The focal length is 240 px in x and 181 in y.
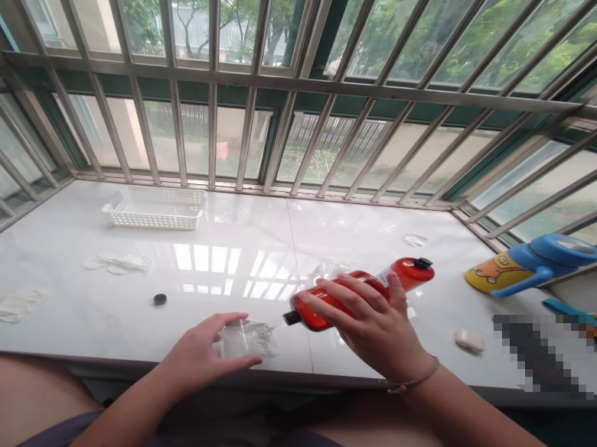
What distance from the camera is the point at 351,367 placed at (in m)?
0.455

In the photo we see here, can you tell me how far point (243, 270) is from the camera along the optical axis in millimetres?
1527

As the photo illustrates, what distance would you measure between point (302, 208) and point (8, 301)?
0.875m

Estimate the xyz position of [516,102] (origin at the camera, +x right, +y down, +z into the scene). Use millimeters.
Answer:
(493, -375, 730)

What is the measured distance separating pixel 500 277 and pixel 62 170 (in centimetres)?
133.1

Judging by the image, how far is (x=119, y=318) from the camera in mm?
374

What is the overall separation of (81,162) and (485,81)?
4.035 ft

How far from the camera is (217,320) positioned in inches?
13.02

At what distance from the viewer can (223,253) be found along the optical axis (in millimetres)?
1182

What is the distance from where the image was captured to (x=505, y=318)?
2.136ft

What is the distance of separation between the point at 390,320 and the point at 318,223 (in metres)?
0.738

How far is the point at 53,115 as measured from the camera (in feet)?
1.864

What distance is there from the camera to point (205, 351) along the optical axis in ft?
0.964

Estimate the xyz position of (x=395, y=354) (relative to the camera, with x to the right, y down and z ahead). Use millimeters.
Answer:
(109, 206, 309)

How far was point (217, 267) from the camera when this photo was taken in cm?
128.4

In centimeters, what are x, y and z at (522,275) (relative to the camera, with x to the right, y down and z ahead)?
(46.1, 15.0, 64.0)
